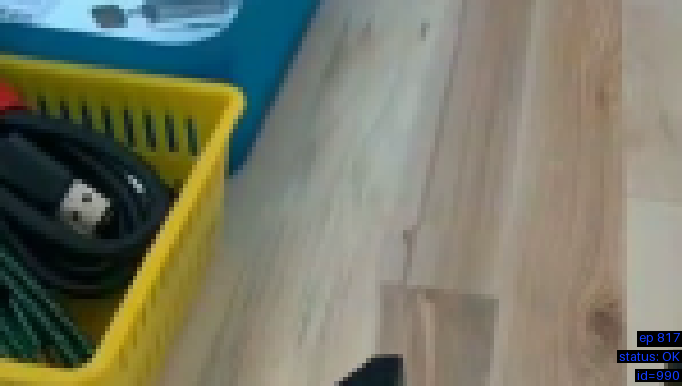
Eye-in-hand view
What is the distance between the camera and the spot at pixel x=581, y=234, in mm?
295 millimetres
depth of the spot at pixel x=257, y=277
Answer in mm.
287 millimetres
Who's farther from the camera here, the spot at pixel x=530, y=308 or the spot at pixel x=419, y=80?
the spot at pixel x=419, y=80
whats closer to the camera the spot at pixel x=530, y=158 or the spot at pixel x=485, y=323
the spot at pixel x=485, y=323
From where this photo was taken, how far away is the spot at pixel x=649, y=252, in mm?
287 millimetres
